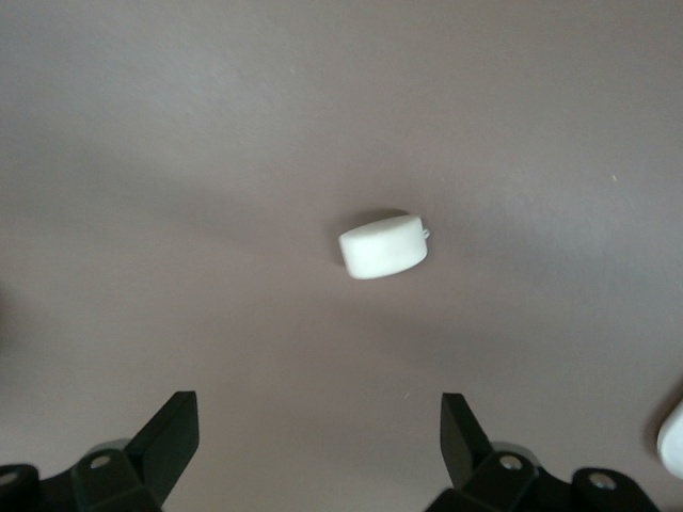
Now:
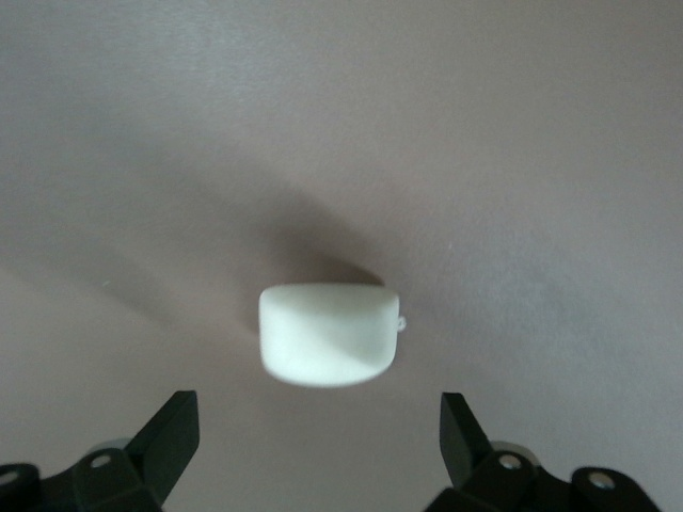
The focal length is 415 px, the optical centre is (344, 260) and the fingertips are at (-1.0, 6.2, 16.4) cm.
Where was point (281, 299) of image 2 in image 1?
[352, 235]
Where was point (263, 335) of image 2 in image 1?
[346, 258]
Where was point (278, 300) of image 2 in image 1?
[350, 236]
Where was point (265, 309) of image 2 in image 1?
[343, 244]
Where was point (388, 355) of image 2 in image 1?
[422, 251]
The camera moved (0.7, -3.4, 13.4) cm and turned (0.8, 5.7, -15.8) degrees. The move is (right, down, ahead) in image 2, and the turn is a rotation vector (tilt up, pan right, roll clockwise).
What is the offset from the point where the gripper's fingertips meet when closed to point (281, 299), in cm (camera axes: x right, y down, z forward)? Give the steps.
Match in image 1: (352, 235)
Lens distortion: small
With the camera's turn undone = (352, 235) rotated by (-0.8, -5.7, 15.8) degrees = (317, 238)
Shift in y = 238 - 299 = -61 px
Pixels from centre = 238 - 260 = -22 px
Depth = (focal length * move down - pixels from centre * move ahead) / shift = (415 * (-3.4) - (-22) * 13.4) / (-61) = (-1411 - (-294.8)) / (-61) = -1116.2 / (-61) = 18.3 cm
Right of the camera = (x - centre x) * depth / focal length = (281 - 344) * 18.3 / 415 = -2.8 cm
Down from the camera = (y - centre y) * depth / focal length = (299 - 260) * 18.3 / 415 = 1.7 cm
From the fingertips = (right, down, depth) - fingertips = (-2.8, 1.7, 18.3) - (-1.0, 6.2, 16.4) = (-1.8, -4.5, 1.9) cm
Would closing now pinch that exact spot? no
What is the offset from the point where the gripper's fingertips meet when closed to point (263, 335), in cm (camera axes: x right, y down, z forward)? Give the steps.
Match in image 1: (346, 258)
Lens distortion: small
With the camera's turn undone = (346, 258) rotated by (-0.8, -5.7, 15.8) degrees = (305, 259)
Shift in y = 259 - 335 = -76 px
Pixels from centre = 259 - 260 = -1 px
Depth = (focal length * move down - pixels from centre * move ahead) / shift = (415 * (-3.4) - (-1) * 13.4) / (-76) = (-1411 - (-13.4)) / (-76) = -1397.6 / (-76) = 18.4 cm
Right of the camera = (x - centre x) * depth / focal length = (263 - 344) * 18.4 / 415 = -3.6 cm
Down from the camera = (y - centre y) * depth / focal length = (335 - 260) * 18.4 / 415 = 3.3 cm
From the fingertips = (right, down, depth) - fingertips = (-3.6, 3.3, 18.4) - (-1.0, 6.2, 16.4) = (-2.6, -2.9, 2.0) cm
Would closing now pinch that exact spot? no
